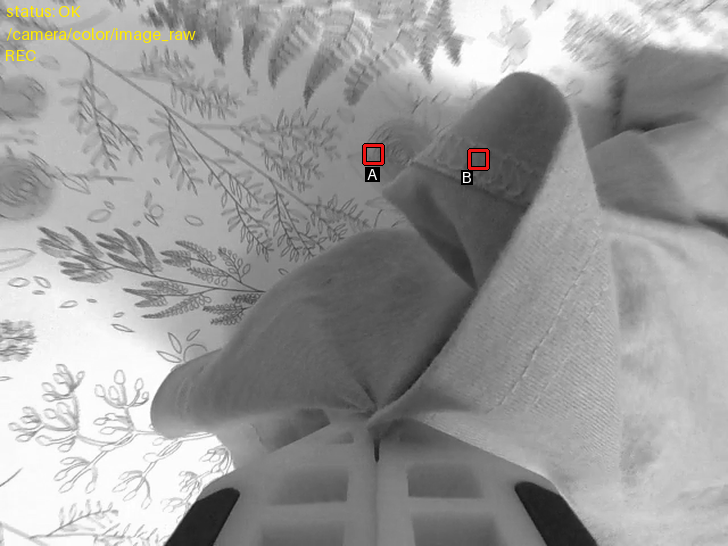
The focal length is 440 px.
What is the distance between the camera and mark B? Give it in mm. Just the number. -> 85
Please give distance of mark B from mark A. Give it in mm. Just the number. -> 144
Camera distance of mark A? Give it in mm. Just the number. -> 223
